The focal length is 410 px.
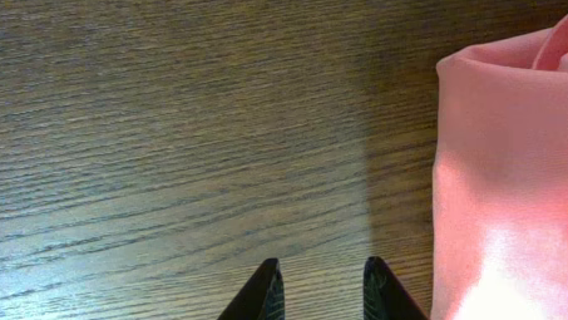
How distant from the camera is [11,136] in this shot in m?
0.131

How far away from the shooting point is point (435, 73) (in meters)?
0.132

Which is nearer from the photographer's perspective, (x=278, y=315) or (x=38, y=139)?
(x=278, y=315)

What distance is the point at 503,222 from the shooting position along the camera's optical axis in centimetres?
10.4

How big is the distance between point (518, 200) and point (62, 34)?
5.32 inches

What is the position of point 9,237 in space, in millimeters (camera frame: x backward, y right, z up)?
(-142, -88, -25)

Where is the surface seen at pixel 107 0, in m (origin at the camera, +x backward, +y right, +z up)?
(-0.120, -0.050, 0.046)

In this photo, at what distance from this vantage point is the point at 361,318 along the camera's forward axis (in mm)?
164

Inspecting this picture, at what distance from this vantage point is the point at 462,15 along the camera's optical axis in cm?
12.6

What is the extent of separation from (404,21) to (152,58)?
0.261ft

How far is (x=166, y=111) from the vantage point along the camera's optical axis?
13.1 cm

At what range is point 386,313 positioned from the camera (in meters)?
0.067

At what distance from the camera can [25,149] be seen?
0.133 m

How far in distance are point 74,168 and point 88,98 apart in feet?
0.077

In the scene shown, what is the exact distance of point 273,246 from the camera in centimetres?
15.0

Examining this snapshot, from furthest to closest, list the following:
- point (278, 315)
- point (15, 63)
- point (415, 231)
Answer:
point (415, 231)
point (15, 63)
point (278, 315)

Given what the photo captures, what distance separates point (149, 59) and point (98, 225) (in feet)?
0.191

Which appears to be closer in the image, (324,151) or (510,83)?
(510,83)

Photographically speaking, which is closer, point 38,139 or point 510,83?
point 510,83

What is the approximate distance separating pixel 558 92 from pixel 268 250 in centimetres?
10.5

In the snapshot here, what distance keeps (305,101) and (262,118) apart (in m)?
0.015

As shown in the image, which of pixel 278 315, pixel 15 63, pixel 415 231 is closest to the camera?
pixel 278 315

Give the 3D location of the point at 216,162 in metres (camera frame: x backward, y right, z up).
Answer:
(-0.138, -0.022, -0.001)
